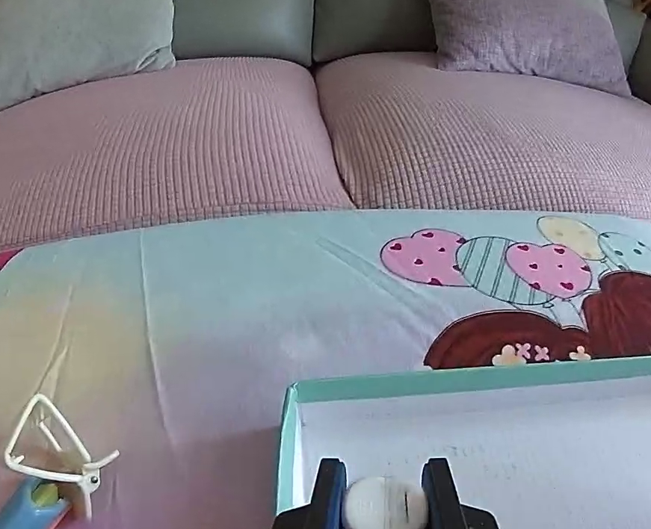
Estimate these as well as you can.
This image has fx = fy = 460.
What's the range from the camera to point x=201, y=344?

Its depth is about 8.9in.

Depth estimate for point x=264, y=452, please.

The depth is 7.2in.

Find the distance between point x=54, y=149 and point x=264, y=452.

It's about 17.4in.

